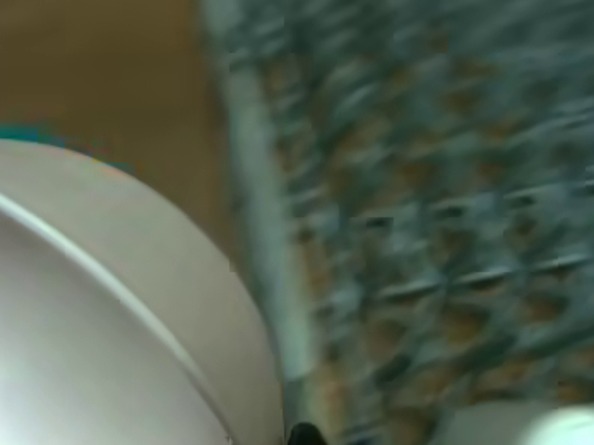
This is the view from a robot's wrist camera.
Tell me: the spot at pixel [122, 43] or the spot at pixel [425, 339], which is nearer the camera? Answer: the spot at pixel [425, 339]
quick q: the spot at pixel [586, 219] under 77 centimetres from the cam? Reply YES or NO. Answer: YES
Please determine how far apart the spot at pixel [425, 339] and the spot at pixel [178, 134] are. (Unit: cm) Answer: about 21.5 centimetres
Is it the spot at pixel [16, 12] or the spot at pixel [534, 341] that's closer to the camera? Answer: the spot at pixel [534, 341]
